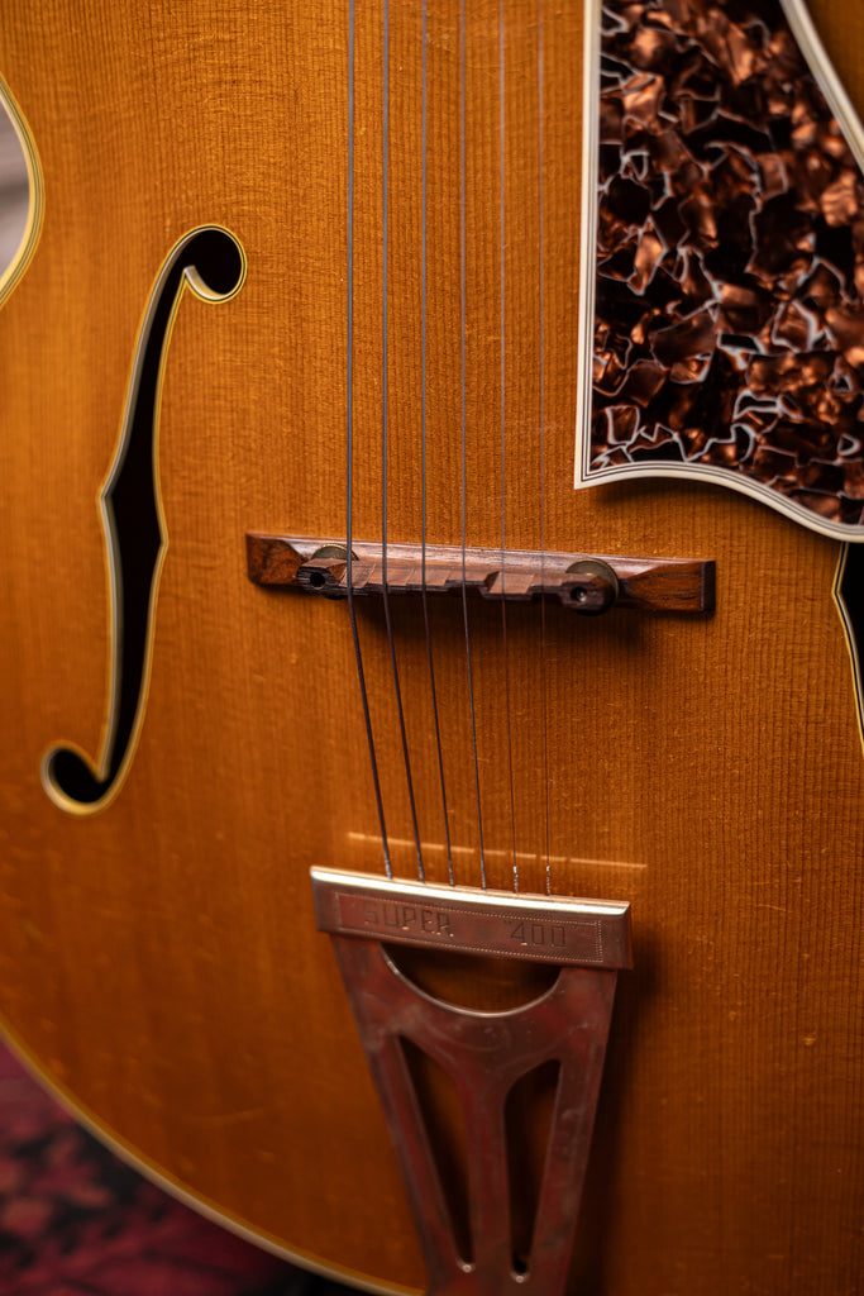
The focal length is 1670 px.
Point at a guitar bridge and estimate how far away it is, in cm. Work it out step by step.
Position in the image: (483, 575)
Opposite edges: (247, 558), (712, 586)
Size in pixels = sqrt((712 - 247)^2 + (586 - 558)^2) = 466 px
Actual size: about 13.9 cm
Distance from the camera = focal length * actual size / size in pixels = 1670 * 13.9 / 466 = 49.8 cm
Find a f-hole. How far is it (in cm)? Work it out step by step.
Position in the image: (142, 522)
Opposite edges: (85, 811), (204, 225)
Size in pixels = sqrt((204 - 85)^2 + (811 - 225)^2) = 598 px
Actual size: about 19.8 cm
Distance from the camera = focal length * actual size / size in pixels = 1670 * 19.8 / 598 = 55.3 cm
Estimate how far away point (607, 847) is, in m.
0.513
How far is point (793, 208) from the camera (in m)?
0.453
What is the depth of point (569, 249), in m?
0.477
